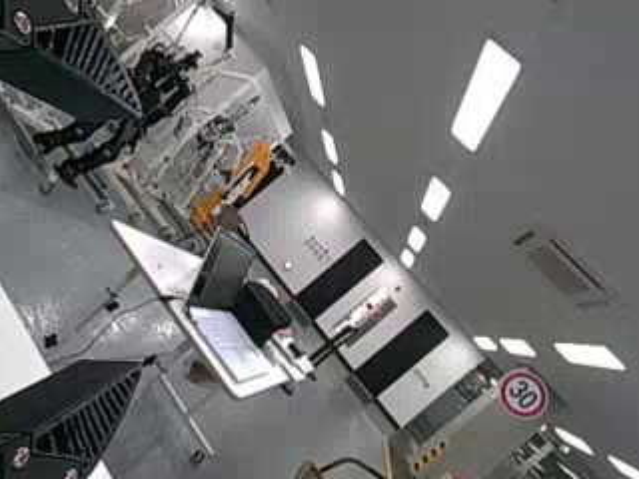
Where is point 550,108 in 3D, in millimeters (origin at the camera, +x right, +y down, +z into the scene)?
(1412, -805, 2708)

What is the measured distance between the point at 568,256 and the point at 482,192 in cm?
94.7

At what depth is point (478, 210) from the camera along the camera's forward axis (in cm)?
458.4

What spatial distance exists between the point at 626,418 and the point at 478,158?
3780 millimetres

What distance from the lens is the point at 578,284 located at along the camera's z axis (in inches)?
152.07

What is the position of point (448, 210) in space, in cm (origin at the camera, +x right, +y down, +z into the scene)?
(151.8, -34.4, 521.3)

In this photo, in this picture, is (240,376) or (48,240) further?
(48,240)

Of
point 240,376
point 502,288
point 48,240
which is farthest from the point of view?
point 502,288

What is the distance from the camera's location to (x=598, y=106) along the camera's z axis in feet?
7.904

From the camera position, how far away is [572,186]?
3062 mm

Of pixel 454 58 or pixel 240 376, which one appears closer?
pixel 240 376

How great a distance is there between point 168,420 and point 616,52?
109.35 inches

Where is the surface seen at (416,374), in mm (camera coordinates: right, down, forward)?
(1984, 2785, 9043)

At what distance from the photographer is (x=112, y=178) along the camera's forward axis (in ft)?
13.414

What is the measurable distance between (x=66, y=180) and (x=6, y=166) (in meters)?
0.627

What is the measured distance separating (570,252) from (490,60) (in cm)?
179.9

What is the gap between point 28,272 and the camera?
1.985m

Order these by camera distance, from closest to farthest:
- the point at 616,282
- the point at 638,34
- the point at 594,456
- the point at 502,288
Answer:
the point at 638,34 < the point at 616,282 < the point at 502,288 < the point at 594,456

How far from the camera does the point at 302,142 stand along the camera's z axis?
853.4 cm

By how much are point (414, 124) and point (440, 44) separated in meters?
1.242

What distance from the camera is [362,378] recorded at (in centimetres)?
891.6

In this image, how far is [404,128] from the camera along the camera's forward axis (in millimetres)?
4635
